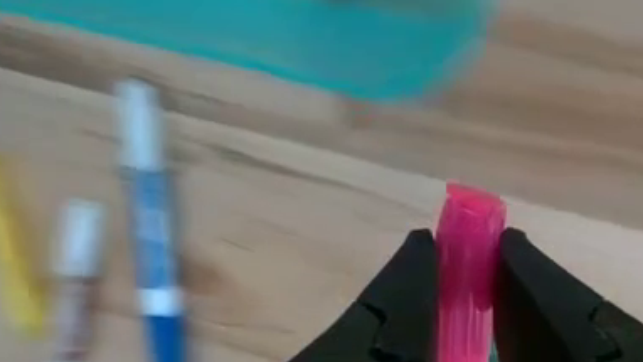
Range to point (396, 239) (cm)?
18.3
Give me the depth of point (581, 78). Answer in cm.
14.2
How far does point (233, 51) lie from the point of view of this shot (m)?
0.182
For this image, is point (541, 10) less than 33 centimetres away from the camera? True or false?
true
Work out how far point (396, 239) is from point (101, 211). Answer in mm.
119
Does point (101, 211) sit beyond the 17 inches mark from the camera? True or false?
false
